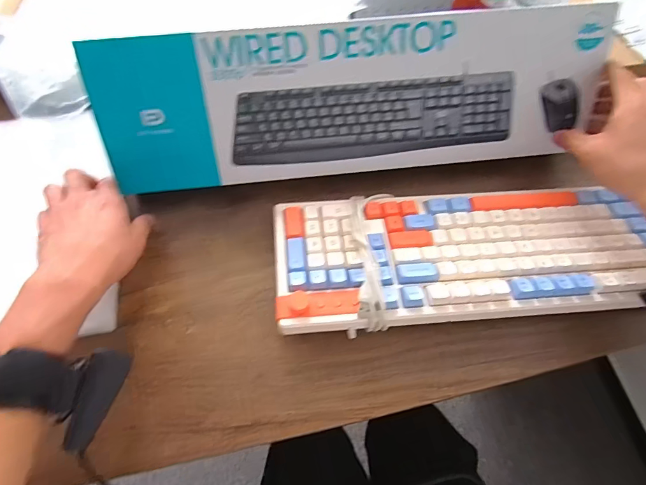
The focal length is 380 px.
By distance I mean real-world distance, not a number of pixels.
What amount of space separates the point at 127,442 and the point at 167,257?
0.570ft

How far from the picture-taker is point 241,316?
1.212ft

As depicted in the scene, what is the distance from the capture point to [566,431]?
1.026m

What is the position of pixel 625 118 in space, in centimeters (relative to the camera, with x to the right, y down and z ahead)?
(27.6, -11.3, 35.3)

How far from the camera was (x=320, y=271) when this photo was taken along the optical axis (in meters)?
0.357

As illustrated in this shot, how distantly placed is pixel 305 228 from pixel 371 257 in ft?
0.246

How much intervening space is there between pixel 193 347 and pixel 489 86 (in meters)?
0.401

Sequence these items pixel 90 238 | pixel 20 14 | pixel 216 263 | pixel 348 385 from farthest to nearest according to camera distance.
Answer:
pixel 20 14, pixel 216 263, pixel 348 385, pixel 90 238

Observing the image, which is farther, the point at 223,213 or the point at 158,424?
the point at 223,213

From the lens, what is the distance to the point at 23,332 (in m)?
0.243

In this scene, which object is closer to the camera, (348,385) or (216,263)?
(348,385)

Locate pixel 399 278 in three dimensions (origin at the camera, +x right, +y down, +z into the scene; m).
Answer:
(0.072, 0.034, 0.360)

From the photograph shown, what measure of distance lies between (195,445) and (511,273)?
0.325 metres

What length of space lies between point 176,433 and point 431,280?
0.865ft

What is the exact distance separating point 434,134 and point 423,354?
23.6cm

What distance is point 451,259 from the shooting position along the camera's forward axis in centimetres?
37.5

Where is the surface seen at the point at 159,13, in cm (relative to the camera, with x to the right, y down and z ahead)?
(-23.7, -33.3, 53.4)

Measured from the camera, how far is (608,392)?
1.086 m

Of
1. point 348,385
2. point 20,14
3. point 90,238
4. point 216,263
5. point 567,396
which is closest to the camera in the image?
point 90,238

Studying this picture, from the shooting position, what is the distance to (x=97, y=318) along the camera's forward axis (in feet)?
1.106

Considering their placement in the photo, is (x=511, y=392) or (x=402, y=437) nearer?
(x=402, y=437)

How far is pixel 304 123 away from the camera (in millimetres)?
394

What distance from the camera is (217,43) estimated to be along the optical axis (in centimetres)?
34.8
